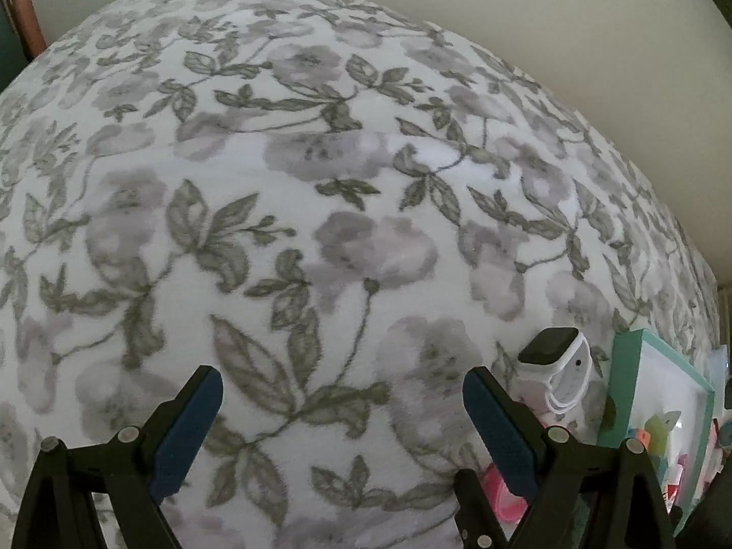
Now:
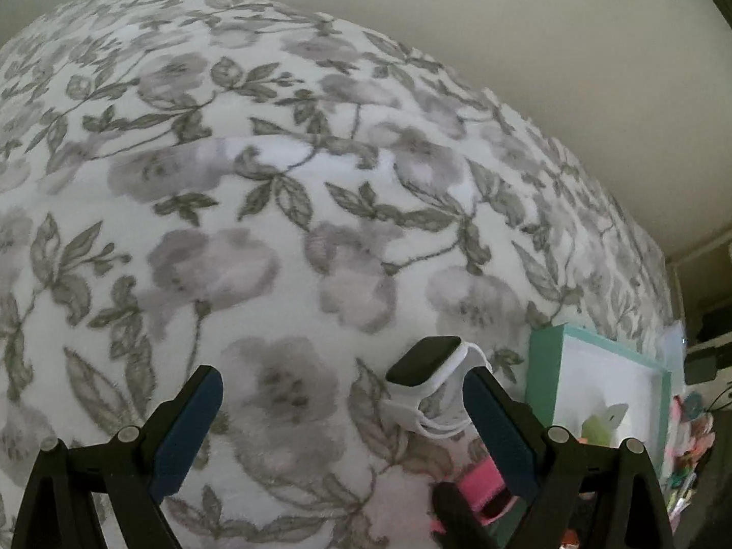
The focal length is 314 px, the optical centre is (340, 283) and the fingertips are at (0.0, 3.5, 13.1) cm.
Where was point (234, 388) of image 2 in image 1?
[400, 361]
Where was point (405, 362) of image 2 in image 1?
[532, 347]
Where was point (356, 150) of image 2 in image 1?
[493, 161]
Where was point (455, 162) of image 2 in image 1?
[565, 180]
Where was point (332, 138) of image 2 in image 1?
[474, 147]
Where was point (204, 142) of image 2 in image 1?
[364, 133]
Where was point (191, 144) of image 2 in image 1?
[350, 133]
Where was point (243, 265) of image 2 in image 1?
[409, 251]
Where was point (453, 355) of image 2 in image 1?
[574, 342]
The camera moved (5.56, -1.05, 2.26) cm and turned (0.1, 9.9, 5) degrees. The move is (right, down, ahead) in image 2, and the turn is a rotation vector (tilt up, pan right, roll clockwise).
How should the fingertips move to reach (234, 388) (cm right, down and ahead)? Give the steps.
In image 1: (400, 361)
Lens distortion: too large to triangulate
Depth ≈ 13.5 cm
Right of the camera ≈ -5.0 cm
Down from the camera ≈ 4.9 cm
Offset = (right, down, depth) - fingertips = (-5.0, 4.9, 13.5) - (0.0, 3.5, 13.1) = (-5.0, 1.4, 0.4) cm
Between the fingers? maybe
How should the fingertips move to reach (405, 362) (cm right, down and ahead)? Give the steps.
In image 1: (532, 347)
Lens distortion: too large to triangulate
Depth ≈ 15.3 cm
Right of the camera ≈ 3.3 cm
Down from the camera ≈ 4.0 cm
Offset = (right, down, depth) - fingertips = (3.3, 4.0, 15.3) - (0.0, 3.5, 13.1) = (3.3, 0.5, 2.2) cm
Between the fingers? no
